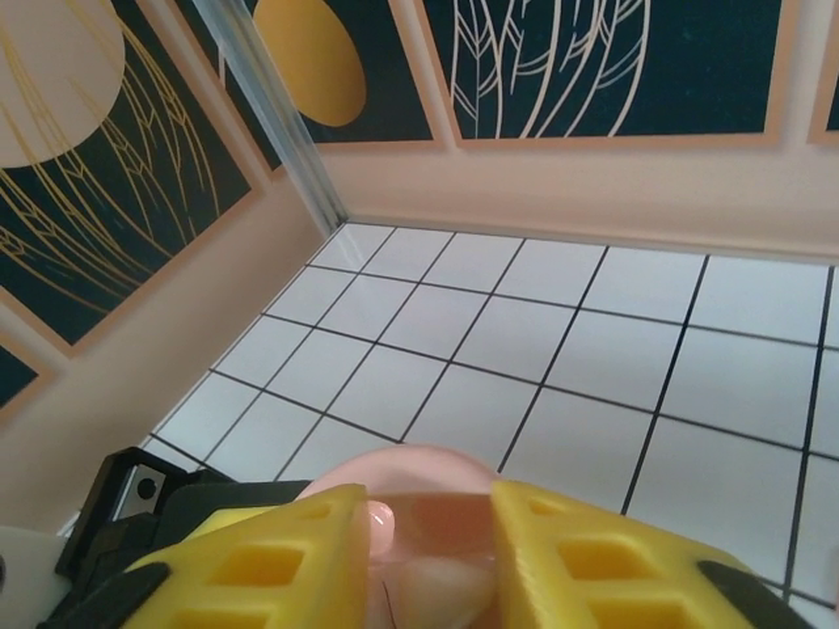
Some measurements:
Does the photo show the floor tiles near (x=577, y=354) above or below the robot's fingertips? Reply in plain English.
In the photo, the floor tiles near (x=577, y=354) is above the robot's fingertips.
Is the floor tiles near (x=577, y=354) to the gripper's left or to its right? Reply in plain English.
Going by the photo, right.
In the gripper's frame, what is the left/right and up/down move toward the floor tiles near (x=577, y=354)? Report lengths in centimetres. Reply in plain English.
Move 14.5 cm right and 17.4 cm down.
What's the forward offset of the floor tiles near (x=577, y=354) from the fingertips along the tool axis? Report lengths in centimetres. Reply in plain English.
The floor tiles near (x=577, y=354) are 35.4 cm ahead.
